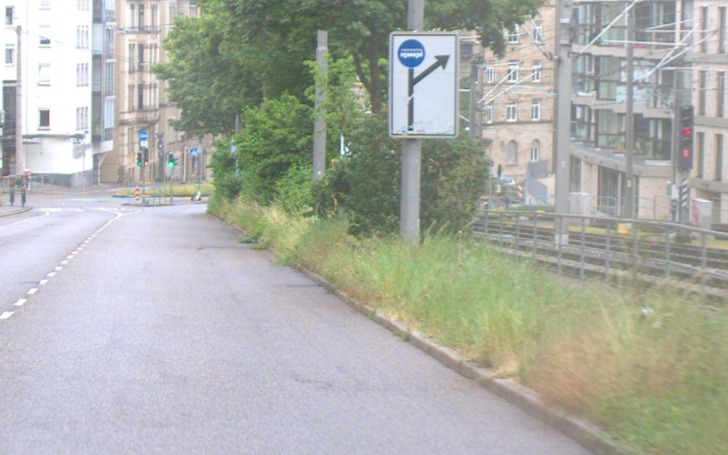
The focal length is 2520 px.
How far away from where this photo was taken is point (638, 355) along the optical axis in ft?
51.7

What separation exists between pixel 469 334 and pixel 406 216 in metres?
13.5

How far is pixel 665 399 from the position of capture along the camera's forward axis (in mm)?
14924

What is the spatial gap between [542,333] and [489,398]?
68.4 inches

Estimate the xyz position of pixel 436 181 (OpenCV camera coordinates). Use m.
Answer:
(1.03, -0.65, 36.29)

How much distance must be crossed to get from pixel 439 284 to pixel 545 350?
7598mm

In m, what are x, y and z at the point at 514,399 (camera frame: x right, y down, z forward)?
(1.08, 1.23, 18.25)

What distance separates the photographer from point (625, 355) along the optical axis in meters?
16.5

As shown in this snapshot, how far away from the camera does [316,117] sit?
62.6 m

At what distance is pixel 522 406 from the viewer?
57.2 feet

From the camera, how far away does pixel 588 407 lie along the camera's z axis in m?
16.2

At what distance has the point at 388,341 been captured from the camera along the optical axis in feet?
82.1

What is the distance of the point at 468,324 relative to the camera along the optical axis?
24170 millimetres

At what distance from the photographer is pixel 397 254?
35.2 metres

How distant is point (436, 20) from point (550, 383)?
18.0 metres

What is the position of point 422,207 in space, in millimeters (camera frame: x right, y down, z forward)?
(844, -280, 36803)
